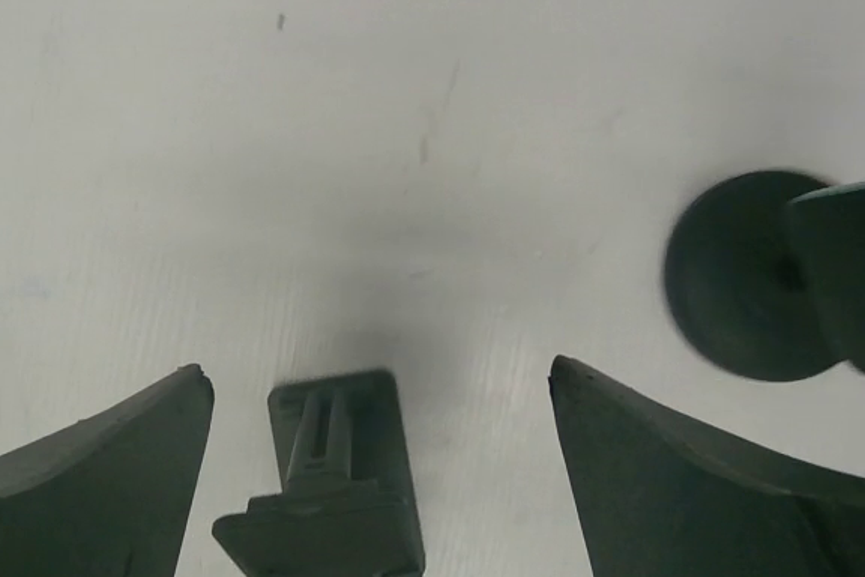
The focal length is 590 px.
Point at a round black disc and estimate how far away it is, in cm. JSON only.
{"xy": [736, 290], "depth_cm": 29.8}
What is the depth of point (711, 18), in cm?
31.2
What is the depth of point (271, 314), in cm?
31.9
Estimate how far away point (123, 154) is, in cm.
32.1
